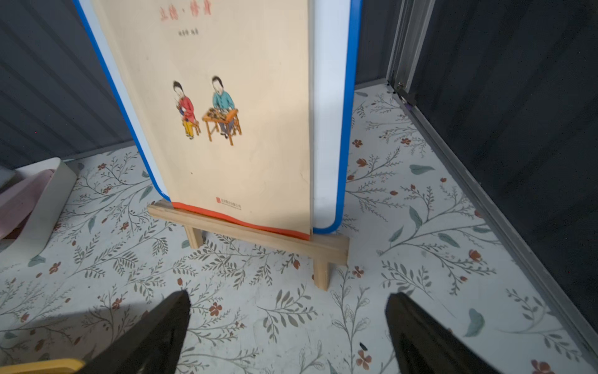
- How far am I from the book at [226, 113], measured at the fingertips? Use a full sentence.
- The distance separating the book at [226, 113] from the fingertips is 12.6cm.
